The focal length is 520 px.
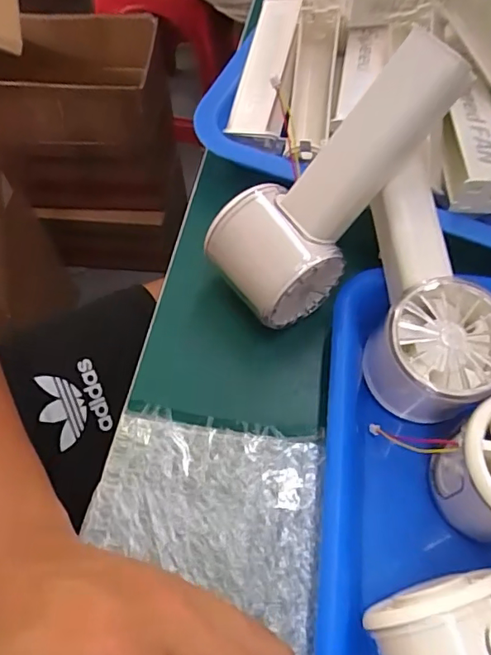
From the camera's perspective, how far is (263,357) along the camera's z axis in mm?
295

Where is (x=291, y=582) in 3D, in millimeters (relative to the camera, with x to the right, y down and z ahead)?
(21, 115, 237)

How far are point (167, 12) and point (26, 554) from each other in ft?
3.30

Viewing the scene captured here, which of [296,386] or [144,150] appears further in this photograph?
[144,150]

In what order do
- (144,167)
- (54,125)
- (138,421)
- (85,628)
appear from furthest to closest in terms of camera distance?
(144,167), (54,125), (138,421), (85,628)

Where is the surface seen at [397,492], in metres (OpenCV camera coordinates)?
(0.075, 0.082, 0.260)

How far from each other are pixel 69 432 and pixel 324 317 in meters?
0.27

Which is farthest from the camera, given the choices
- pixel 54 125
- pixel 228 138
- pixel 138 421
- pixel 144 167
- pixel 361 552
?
pixel 144 167

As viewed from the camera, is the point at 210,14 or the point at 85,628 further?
the point at 210,14

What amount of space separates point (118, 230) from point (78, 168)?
149mm

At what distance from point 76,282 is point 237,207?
101.7 centimetres

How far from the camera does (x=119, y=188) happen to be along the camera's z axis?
986 millimetres

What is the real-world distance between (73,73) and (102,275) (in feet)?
1.36

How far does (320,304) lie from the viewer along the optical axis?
29.8 centimetres

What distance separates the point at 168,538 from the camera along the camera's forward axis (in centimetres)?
24.6

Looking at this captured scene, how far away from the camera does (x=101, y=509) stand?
0.25 meters

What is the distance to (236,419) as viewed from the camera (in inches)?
10.87

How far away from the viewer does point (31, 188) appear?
977 millimetres

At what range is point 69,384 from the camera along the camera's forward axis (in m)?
0.46

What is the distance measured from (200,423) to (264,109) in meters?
0.20

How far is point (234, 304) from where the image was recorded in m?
0.31

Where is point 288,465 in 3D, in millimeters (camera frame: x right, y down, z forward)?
(21, 69, 263)
